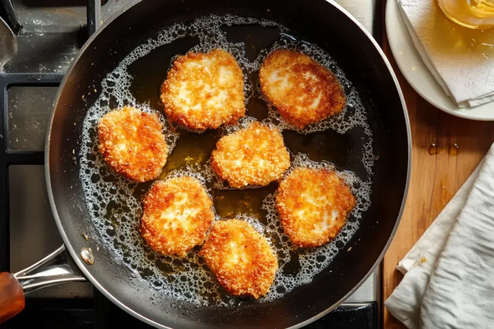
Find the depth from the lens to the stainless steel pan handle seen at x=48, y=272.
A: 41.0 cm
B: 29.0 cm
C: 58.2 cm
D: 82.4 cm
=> A
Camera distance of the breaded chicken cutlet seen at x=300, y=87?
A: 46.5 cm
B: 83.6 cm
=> A
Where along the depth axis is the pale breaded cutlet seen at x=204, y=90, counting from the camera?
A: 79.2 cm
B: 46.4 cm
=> B
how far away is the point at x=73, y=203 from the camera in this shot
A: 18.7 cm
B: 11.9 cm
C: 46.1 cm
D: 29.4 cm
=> C
